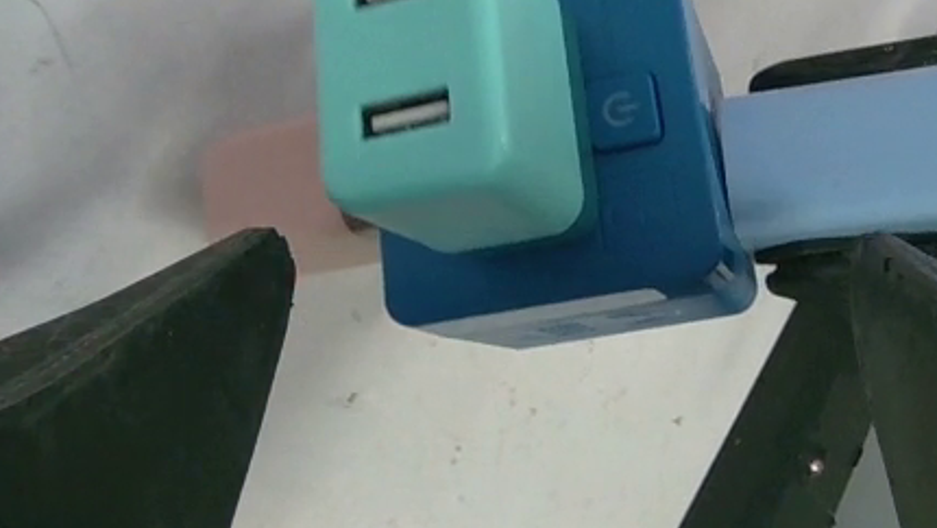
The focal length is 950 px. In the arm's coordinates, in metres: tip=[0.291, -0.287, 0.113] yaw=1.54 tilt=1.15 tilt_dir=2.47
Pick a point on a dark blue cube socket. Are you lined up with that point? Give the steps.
Dark blue cube socket: pixel (652, 271)
Spot straight below the gripper: (549, 245)
Gap right in the picture ~ 0.009 m
Gap up in the picture ~ -0.004 m
Picture right, in the arm's axes = (cos(yaw), sin(yaw)) = (cos(1.54), sin(1.54)) = (0.031, 1.000)
Picture up, in the arm's axes = (-sin(yaw), cos(yaw)) = (-1.000, 0.031)
Move = gap right * picture right + gap up * picture up = 0.009 * (0.031, 1.000) + (-0.004) * (-1.000, 0.031) = (0.004, 0.009) m
Goal = tip + move = (0.291, -0.287) + (0.004, 0.009) = (0.295, -0.278) m
Distance to move = sqrt(0.004**2 + 0.009**2) = 0.010 m
Lined up (within 0.02 m)? 0.010 < 0.02, so yes
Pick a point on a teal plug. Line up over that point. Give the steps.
Teal plug: pixel (445, 53)
Spot straight below the gripper: (549, 245)
Gap right in the picture ~ -0.033 m
Gap up in the picture ~ 0.030 m
Picture right, in the arm's axes = (cos(yaw), sin(yaw)) = (cos(1.54), sin(1.54)) = (0.031, 1.000)
Picture up, in the arm's axes = (-sin(yaw), cos(yaw)) = (-1.000, 0.031)
Move = gap right * picture right + gap up * picture up = -0.033 * (0.031, 1.000) + 0.030 * (-1.000, 0.031) = (-0.031, -0.032) m
Goal = tip + move = (0.291, -0.287) + (-0.031, -0.032) = (0.260, -0.319) m
Distance to move = sqrt((-0.031)**2 + (-0.032)**2) = 0.045 m
Already lined up (within 0.02 m)? 0.045 >= 0.02, so no
